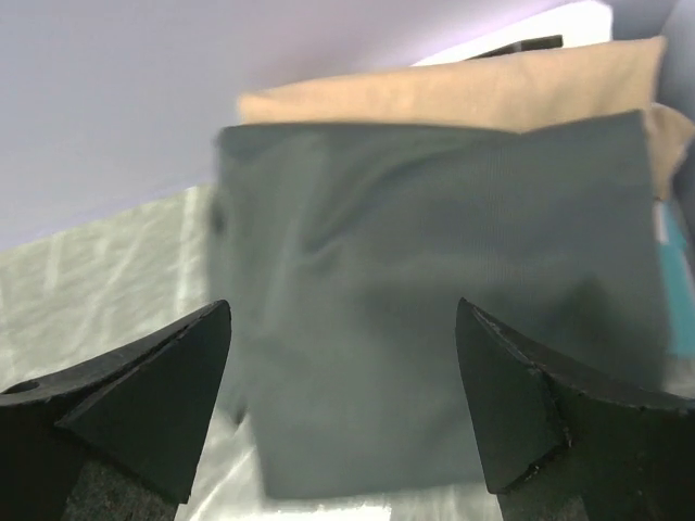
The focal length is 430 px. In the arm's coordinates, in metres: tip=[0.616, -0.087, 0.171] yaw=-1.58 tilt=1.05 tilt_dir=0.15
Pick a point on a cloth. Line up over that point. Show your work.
Cloth: at (353, 233)
Where the gripper would land: (382, 315)
Error right in the image ~ -0.013 m
Error up in the image ~ 0.041 m
Image right, in the arm's axes = (cos(yaw), sin(yaw)) = (cos(-1.58), sin(-1.58)) = (-0.009, -1.000)
Image up, in the arm's axes = (-sin(yaw), cos(yaw)) = (1.000, -0.009)
Move = error right * image right + error up * image up = -0.013 * (-0.009, -1.000) + 0.041 * (1.000, -0.009) = (0.041, 0.013) m
Goal = tip + move = (0.616, -0.087) + (0.041, 0.013) = (0.657, -0.074) m
Distance to move = sqrt(0.041**2 + 0.013**2) = 0.043 m
Lined up to begin with (within 0.02 m)? 0.043 >= 0.02, so no
